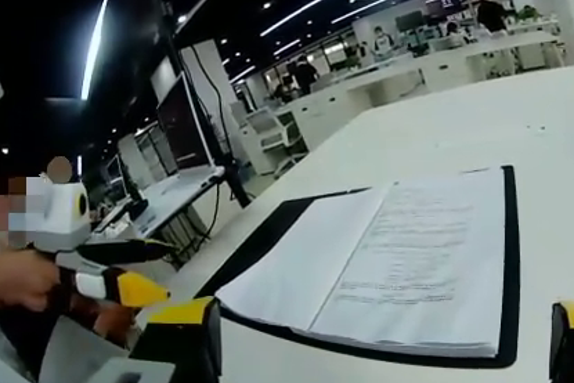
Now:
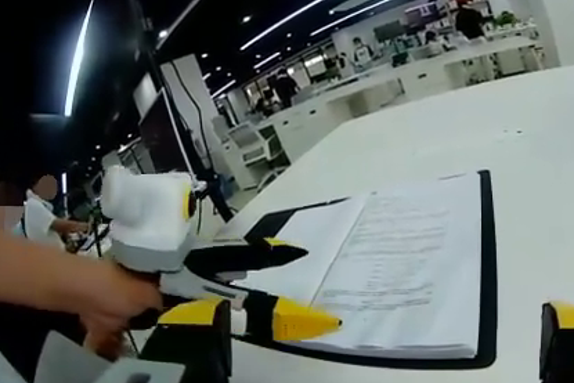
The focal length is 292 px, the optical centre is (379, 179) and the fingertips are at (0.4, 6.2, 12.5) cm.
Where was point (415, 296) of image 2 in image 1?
[437, 292]
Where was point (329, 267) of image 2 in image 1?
[349, 258]
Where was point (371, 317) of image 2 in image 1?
[391, 311]
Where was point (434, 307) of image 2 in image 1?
[456, 304]
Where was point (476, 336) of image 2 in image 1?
[497, 335]
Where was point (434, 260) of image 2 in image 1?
[457, 255]
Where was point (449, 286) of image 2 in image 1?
[471, 282]
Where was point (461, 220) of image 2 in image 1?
[484, 216]
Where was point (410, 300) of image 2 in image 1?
[431, 296]
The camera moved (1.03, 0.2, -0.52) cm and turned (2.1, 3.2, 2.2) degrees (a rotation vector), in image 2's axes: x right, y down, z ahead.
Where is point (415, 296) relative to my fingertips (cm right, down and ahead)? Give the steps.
Same point in image 1: (437, 292)
Lens distortion: too large to triangulate
Estimated depth ~ 26.2 cm
Right of the camera ~ 3.4 cm
Down from the camera ~ 11.1 cm
From the fingertips = (right, down, depth) - fingertips = (3.4, 11.1, 26.2) - (0.4, 6.2, 12.5) = (3.0, 4.9, 13.7) cm
Is that point where the fingertips would close? no
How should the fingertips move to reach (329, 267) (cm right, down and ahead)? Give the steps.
Same point in image 1: (349, 258)
Lens distortion: small
Corrected for the turn = (349, 258) rotated by (-2.1, -3.2, -2.2) degrees = (335, 272)
Disparity in x = 335 - 329 = 6 px, too small to triangulate
Estimated depth ~ 35.8 cm
Right of the camera ~ -6.3 cm
Down from the camera ~ 11.2 cm
From the fingertips = (right, down, depth) - fingertips = (-6.3, 11.2, 35.8) - (0.4, 6.2, 12.5) = (-6.7, 5.0, 23.3) cm
Is that point where the fingertips would close? no
